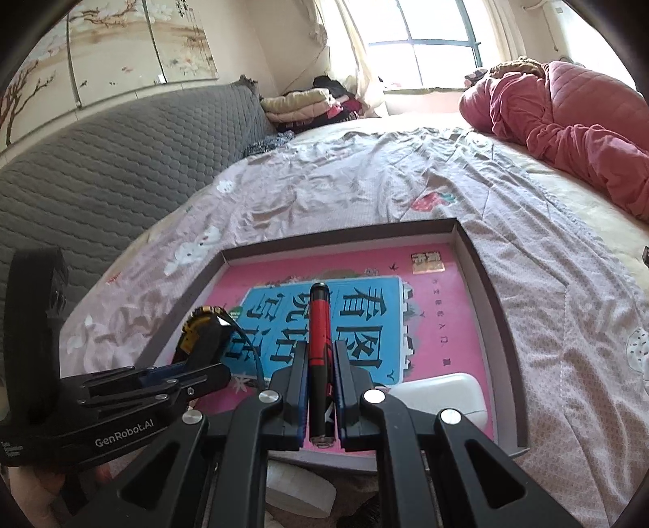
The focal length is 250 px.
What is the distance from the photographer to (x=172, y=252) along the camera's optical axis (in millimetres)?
438

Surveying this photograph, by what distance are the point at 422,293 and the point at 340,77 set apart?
105.92 inches

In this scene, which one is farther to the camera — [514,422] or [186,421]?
[514,422]

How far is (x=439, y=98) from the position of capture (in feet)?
6.139

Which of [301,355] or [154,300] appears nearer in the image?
[301,355]

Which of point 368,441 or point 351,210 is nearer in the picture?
point 368,441

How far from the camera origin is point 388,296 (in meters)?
0.214

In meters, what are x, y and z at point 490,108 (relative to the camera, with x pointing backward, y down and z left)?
(-0.527, -0.585, -0.561)

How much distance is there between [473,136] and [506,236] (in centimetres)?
51.8

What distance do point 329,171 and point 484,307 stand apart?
48.5 centimetres

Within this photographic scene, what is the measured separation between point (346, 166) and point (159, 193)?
71.4cm

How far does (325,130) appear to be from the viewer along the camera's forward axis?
129.9 cm

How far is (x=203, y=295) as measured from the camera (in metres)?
0.286

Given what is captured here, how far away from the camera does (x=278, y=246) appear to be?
0.991 feet

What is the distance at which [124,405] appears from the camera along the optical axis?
8.3 centimetres

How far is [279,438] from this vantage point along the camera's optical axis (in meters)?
0.065

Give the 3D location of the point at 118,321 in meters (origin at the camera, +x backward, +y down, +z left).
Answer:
(-0.312, 0.063, 0.343)
